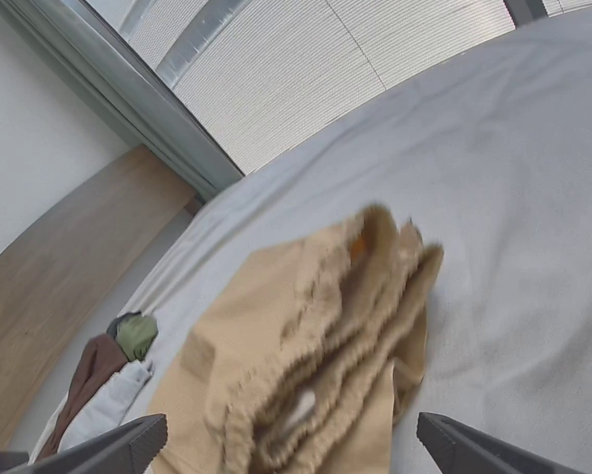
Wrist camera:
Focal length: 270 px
range to the point at (81, 185) ... 95.2 centimeters.
depth reading for the point at (157, 289) ... 69.2 centimeters.
depth reading for the point at (510, 106) ... 27.1 centimeters.
the point at (291, 88) depth value ... 107.6 centimeters.
point-to-point distance the point at (291, 88)–the point at (81, 185) ... 95.8 centimeters.
d(the point at (426, 420), the point at (124, 184)) ... 135.6 centimeters.
the point at (426, 420) depth from viewpoint ... 7.4 centimeters.
